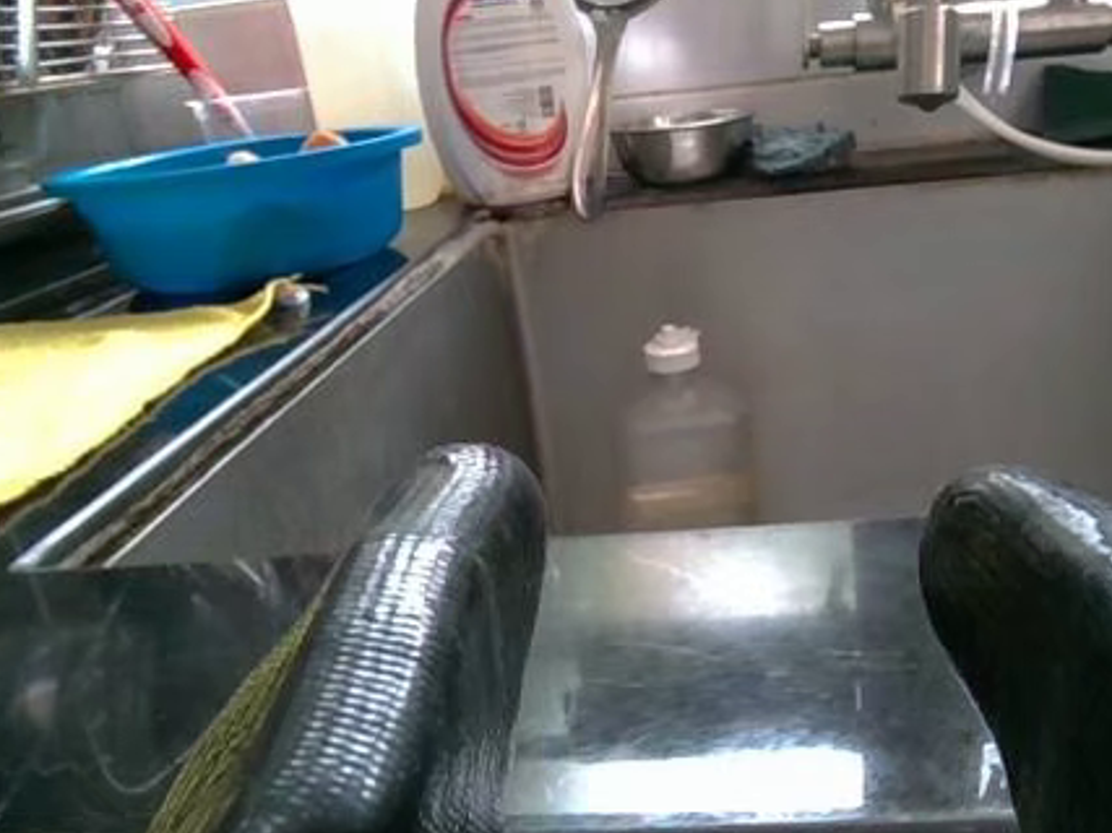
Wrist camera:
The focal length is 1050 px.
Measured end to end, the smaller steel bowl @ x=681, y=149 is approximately 75mm.
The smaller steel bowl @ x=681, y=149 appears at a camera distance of 579mm.
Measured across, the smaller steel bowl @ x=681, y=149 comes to 37mm.
